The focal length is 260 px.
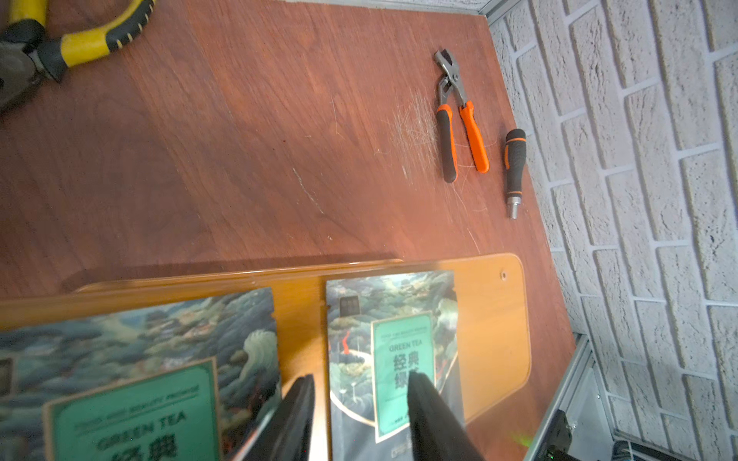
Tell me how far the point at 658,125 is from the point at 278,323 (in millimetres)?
652

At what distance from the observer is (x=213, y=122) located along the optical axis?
22.6 centimetres

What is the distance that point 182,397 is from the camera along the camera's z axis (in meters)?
0.079

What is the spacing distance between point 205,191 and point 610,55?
648 millimetres

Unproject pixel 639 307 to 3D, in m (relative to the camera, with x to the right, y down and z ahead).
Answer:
(0.582, 0.138, 0.543)

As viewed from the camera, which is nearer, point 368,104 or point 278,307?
point 278,307

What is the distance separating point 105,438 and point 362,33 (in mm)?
398

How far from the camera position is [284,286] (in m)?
0.104

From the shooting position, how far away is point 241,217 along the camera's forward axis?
232 millimetres

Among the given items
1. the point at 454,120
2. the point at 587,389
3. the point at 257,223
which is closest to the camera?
the point at 257,223

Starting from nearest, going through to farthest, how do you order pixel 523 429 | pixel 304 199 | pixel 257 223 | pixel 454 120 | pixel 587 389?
1. pixel 257 223
2. pixel 304 199
3. pixel 454 120
4. pixel 523 429
5. pixel 587 389

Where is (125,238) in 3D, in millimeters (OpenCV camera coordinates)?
(-174, 1, 188)

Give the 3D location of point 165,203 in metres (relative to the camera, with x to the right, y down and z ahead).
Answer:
(-0.155, -0.025, 0.203)

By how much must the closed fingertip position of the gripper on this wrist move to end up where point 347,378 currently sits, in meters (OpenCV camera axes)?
(-0.007, 0.008, 0.019)

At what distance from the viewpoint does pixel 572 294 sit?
2.076 feet

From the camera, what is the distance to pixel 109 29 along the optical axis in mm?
182

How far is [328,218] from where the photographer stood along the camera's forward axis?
0.917 ft

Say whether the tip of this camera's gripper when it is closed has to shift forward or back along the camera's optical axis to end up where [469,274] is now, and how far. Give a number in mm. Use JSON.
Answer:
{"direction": "forward", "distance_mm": 77}

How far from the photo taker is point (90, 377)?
0.069 metres

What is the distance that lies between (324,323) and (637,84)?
632 millimetres

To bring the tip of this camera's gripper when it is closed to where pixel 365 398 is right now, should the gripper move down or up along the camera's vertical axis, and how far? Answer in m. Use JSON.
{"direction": "down", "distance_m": 0.018}

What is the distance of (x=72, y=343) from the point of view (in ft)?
0.224

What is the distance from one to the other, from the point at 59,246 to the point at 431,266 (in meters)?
0.241

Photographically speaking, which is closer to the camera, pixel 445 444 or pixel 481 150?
pixel 445 444

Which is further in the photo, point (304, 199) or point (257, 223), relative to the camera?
point (304, 199)

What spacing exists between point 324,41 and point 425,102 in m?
0.164

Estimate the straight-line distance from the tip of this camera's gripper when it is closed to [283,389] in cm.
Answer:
3.2
